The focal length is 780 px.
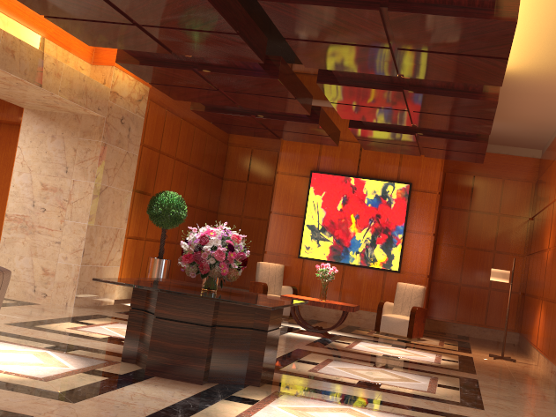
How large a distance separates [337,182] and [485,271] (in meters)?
4.03

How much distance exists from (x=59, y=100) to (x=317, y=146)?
6.22 metres

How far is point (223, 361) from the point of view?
6821 mm

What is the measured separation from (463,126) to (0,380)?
717cm

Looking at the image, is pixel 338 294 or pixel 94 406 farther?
pixel 338 294

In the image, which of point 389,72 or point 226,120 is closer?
point 389,72

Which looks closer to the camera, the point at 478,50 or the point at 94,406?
the point at 94,406

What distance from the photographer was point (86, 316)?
33.7 feet

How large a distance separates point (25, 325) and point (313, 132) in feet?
20.5

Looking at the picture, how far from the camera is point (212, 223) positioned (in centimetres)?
1776

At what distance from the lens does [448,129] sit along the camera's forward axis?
11059 mm

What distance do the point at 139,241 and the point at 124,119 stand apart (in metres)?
2.78

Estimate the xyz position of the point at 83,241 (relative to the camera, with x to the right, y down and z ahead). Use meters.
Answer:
(-2.76, 0.46, 11.21)

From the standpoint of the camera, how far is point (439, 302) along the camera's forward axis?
16.7 metres

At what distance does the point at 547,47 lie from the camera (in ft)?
31.2

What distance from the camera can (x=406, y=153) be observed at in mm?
14032

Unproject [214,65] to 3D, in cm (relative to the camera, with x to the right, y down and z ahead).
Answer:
(-79, -178, 974)

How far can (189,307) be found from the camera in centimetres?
669

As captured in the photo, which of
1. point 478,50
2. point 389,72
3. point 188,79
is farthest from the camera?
point 188,79

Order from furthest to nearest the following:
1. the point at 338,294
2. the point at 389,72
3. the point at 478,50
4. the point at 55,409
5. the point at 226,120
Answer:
the point at 338,294 → the point at 226,120 → the point at 389,72 → the point at 478,50 → the point at 55,409

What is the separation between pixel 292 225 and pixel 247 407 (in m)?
9.50

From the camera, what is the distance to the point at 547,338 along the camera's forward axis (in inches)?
442

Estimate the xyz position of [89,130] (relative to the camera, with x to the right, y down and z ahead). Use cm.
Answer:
(-271, -112, 1134)
